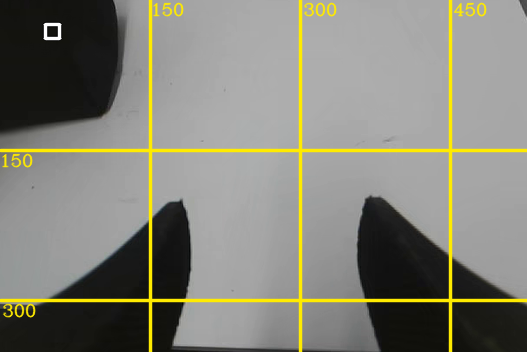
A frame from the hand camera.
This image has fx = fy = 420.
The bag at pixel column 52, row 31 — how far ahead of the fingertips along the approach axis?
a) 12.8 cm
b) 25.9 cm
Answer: b
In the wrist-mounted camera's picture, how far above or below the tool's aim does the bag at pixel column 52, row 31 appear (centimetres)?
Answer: 1.4 cm up
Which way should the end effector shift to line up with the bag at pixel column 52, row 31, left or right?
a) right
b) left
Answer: b
